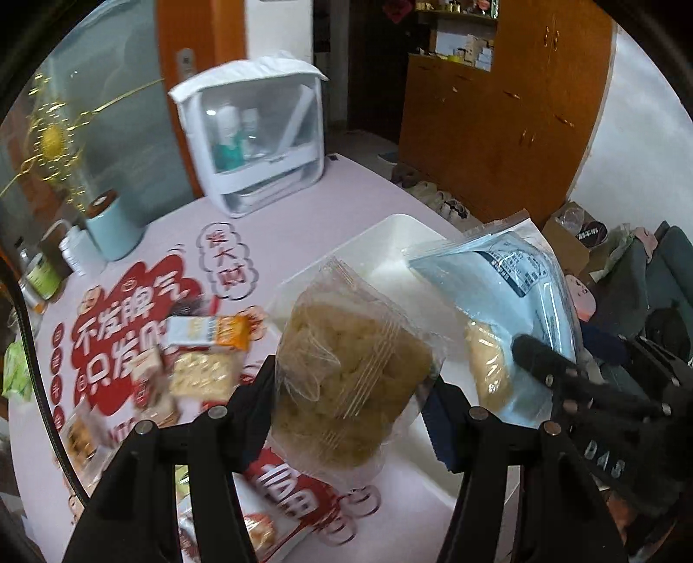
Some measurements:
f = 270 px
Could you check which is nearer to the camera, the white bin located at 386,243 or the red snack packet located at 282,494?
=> the red snack packet
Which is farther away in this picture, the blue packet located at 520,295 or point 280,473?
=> point 280,473
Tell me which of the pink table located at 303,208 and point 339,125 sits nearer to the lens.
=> the pink table located at 303,208
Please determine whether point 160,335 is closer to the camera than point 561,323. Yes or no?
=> no
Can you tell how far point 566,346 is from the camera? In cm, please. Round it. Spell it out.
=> thirteen centimetres
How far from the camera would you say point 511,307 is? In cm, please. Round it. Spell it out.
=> thirteen centimetres
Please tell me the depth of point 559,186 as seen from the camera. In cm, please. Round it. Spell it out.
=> one hundred four centimetres
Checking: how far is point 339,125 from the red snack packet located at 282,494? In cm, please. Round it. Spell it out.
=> three hundred thirty-six centimetres
